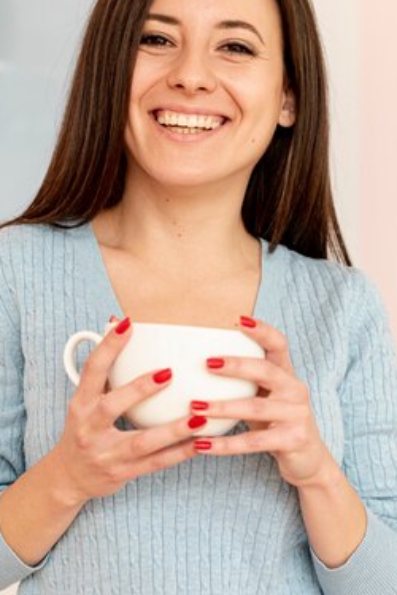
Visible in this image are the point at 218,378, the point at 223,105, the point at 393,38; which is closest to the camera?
the point at 218,378

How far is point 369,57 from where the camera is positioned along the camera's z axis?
11.9ft

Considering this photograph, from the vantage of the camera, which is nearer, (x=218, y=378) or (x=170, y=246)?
(x=218, y=378)

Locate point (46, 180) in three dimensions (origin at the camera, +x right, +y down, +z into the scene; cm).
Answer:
(-13, -10, 119)

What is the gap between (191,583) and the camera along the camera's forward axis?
1070 millimetres

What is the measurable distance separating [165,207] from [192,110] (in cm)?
10

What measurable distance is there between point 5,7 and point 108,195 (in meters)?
2.19

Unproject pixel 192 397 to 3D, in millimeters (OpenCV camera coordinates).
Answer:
(-4, 66, 947)

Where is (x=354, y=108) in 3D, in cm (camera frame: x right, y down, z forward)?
(39, -48, 365)

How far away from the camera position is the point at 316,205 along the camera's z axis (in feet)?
4.12

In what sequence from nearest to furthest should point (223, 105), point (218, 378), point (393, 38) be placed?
1. point (218, 378)
2. point (223, 105)
3. point (393, 38)

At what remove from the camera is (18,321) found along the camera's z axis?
44.4 inches

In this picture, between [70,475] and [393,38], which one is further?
[393,38]

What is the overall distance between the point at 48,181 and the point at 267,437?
1.12ft

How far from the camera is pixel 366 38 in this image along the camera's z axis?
11.9 feet

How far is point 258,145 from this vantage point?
45.3 inches

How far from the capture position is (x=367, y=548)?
1.08m

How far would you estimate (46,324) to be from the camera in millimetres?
1119

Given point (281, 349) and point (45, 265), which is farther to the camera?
point (45, 265)

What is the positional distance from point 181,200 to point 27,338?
0.17 meters

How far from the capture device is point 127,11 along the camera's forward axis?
112cm

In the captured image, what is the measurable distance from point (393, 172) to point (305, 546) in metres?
2.57

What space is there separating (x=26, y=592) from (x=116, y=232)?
304mm
